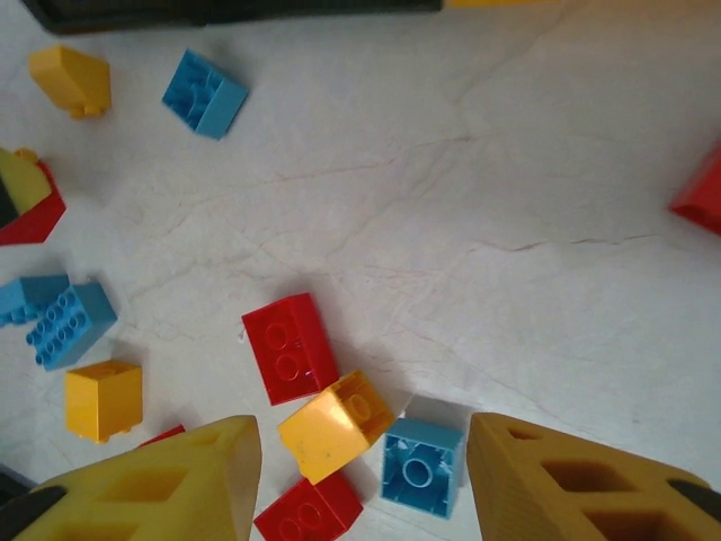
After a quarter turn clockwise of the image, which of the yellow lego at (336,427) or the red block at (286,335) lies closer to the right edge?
the red block

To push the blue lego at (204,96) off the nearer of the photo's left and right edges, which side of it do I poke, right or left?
right

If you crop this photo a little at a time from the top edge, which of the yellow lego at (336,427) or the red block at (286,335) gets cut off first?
the red block

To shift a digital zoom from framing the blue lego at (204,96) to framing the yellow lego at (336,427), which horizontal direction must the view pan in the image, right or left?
right

